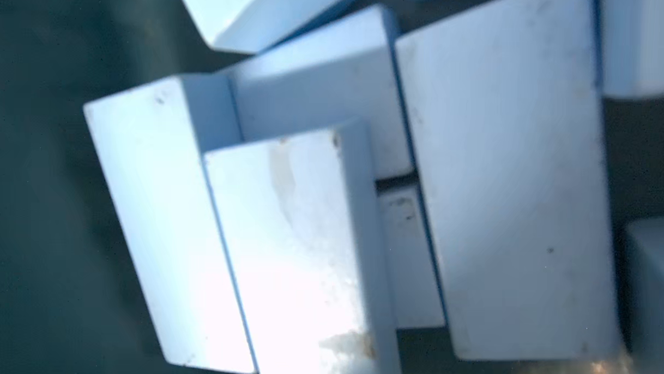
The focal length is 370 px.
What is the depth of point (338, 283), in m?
0.067
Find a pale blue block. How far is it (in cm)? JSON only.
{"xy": [158, 123], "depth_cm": 7.2}
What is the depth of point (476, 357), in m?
0.076
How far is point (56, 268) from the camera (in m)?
0.078
